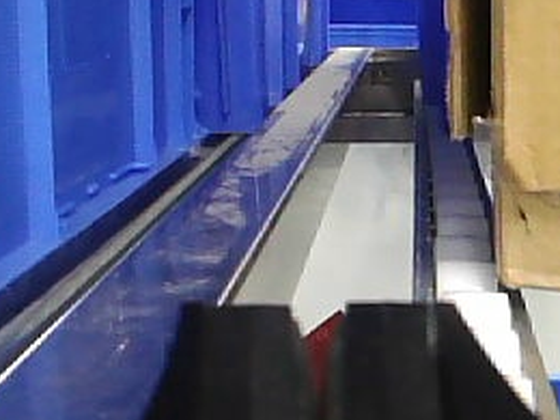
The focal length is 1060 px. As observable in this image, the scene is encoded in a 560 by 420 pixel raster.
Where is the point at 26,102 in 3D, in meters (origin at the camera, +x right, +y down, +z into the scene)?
(-0.087, -0.037, 0.369)

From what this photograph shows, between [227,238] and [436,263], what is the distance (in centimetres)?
9.0

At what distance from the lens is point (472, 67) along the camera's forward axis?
368mm

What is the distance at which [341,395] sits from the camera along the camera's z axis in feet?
0.319

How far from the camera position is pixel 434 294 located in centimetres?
38.7

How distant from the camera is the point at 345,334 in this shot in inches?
4.19

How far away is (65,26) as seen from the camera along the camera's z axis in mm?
409

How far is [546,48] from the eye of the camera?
327 millimetres

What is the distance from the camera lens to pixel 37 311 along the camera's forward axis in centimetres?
35.5

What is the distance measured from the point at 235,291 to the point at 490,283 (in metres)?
0.101

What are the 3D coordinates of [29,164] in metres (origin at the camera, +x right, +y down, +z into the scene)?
(-0.087, -0.016, 0.373)

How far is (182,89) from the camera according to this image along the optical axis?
0.586m

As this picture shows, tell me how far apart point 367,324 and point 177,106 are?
1.601ft

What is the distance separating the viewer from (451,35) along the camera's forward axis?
1.220ft

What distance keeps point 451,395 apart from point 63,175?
0.331m

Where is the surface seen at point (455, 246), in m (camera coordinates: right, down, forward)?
(0.069, 0.015, 0.423)

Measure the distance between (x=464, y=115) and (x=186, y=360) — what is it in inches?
11.21
